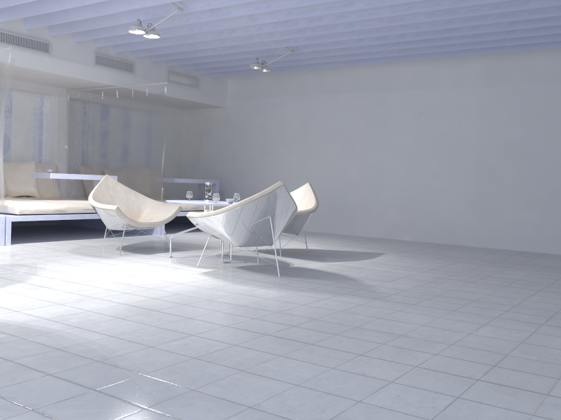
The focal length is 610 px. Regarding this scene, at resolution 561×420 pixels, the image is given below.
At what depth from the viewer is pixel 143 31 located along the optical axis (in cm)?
626

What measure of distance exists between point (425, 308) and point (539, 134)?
4880mm

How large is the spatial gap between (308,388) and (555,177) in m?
6.47

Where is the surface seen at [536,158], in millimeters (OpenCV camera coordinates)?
(3219, -650, 7815)

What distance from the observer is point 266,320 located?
327cm

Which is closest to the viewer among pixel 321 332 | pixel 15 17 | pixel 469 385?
pixel 469 385

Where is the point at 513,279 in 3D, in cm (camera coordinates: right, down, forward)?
(199, 59, 529)

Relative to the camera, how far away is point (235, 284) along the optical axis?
4385 mm

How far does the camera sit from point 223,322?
3.18 m

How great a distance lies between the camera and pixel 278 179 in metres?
9.93

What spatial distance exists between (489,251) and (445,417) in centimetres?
604

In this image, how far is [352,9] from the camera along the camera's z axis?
235 inches

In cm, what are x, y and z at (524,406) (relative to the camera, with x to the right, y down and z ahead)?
(84, 68, 215)

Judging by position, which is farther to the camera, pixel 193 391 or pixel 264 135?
pixel 264 135

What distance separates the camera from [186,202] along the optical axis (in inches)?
214

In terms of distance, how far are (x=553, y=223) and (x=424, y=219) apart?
5.37 ft

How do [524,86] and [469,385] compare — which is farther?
[524,86]

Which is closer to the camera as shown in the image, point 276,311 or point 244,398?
point 244,398

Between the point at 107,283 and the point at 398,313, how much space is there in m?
1.96

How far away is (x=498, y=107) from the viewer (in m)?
8.06

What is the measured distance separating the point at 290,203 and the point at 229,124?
5746mm

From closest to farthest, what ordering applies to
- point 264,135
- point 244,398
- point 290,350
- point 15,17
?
point 244,398
point 290,350
point 15,17
point 264,135

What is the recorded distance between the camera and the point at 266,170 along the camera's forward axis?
10.1 metres
